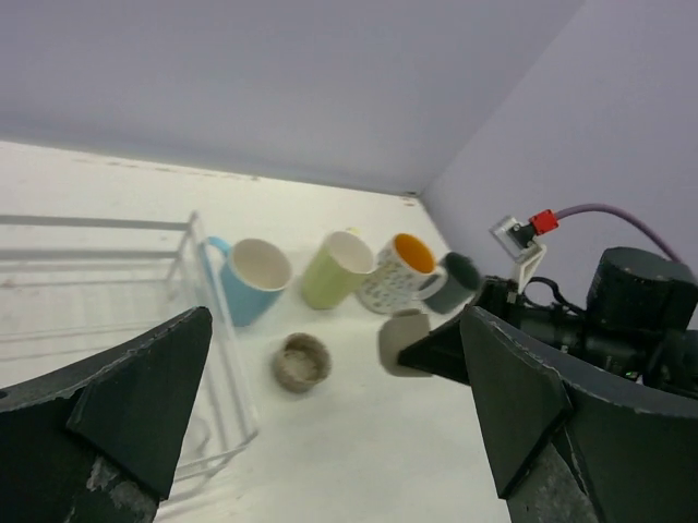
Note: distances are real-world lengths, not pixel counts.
The spot at pixel x=648, y=143 and the spot at pixel x=199, y=299 are 77.4 centimeters apart.
The spot at pixel x=413, y=135 has a depth from the camera of 92.0 centimeters.
Measured from the camera, the spot at pixel x=199, y=299 is 56.1 centimeters away.
Straight-line distance, the spot at pixel x=413, y=135 to the spot at pixel x=589, y=384: 90.3 centimeters.
The spot at pixel x=648, y=143 appears at a camera distance of 72.5 centimeters.
Of the spot at pixel x=533, y=251 and the spot at pixel x=482, y=335, the one farther from the camera is the spot at pixel x=533, y=251.
The scene depth at the spot at pixel x=137, y=108 is 62.7 centimeters.
